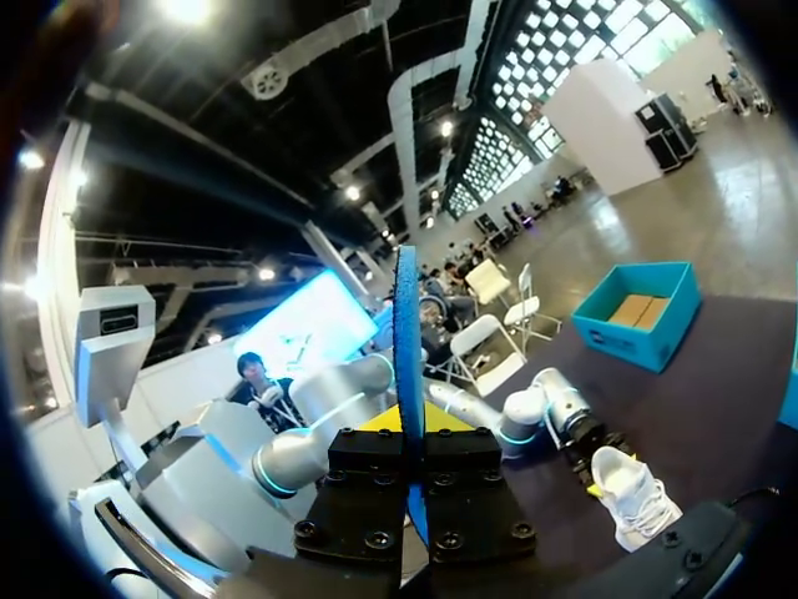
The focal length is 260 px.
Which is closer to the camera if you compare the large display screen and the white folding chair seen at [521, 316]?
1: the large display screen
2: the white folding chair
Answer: 1
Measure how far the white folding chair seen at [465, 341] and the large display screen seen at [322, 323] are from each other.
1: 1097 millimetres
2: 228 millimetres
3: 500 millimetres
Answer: 1
